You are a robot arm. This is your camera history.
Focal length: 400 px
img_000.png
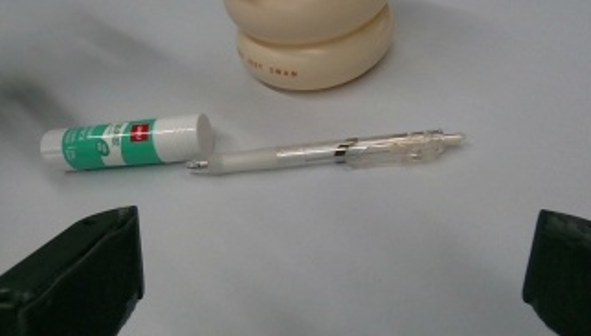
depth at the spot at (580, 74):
22 cm
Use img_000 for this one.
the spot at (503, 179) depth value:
19 cm
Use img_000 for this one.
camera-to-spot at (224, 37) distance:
32 cm
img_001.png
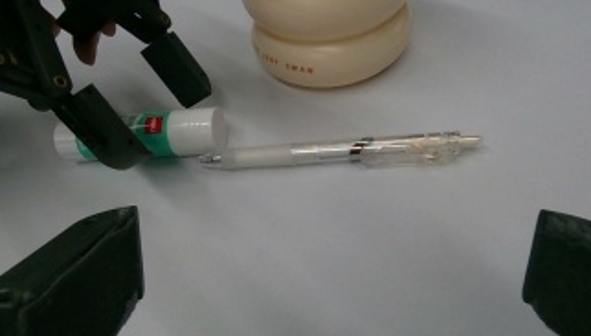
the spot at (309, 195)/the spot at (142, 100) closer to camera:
the spot at (309, 195)
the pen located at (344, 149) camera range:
20 cm
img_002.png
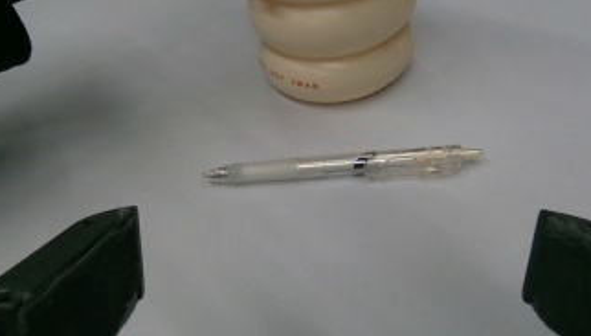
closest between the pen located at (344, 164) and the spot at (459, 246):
the spot at (459, 246)
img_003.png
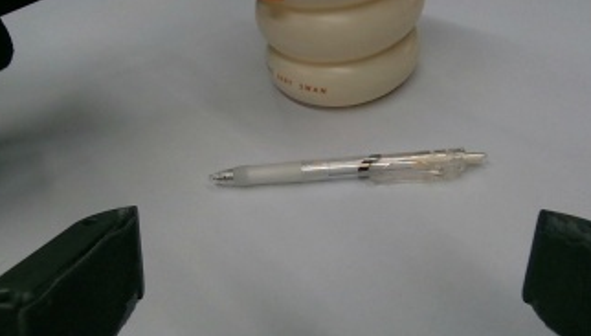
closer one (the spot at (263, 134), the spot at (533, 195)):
the spot at (533, 195)
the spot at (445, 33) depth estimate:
30 cm
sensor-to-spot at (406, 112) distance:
25 cm
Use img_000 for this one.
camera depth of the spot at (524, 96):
22 cm
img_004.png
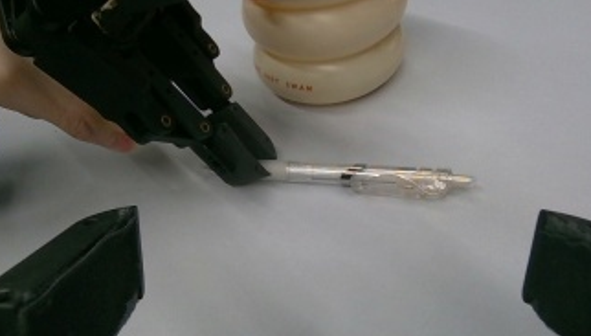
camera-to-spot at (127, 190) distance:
24 cm
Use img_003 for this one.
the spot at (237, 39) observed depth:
35 cm
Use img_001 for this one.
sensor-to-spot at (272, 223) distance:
19 cm
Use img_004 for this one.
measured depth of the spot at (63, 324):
6 cm
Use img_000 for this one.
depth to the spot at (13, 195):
24 cm
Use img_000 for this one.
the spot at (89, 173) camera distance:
24 cm
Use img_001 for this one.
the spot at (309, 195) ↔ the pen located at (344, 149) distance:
3 cm
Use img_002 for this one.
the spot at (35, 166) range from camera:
26 cm
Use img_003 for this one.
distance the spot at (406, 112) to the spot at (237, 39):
17 cm
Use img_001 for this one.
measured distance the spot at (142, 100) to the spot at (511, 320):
25 cm
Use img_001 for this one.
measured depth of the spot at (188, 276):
18 cm
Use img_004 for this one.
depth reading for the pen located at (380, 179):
21 cm
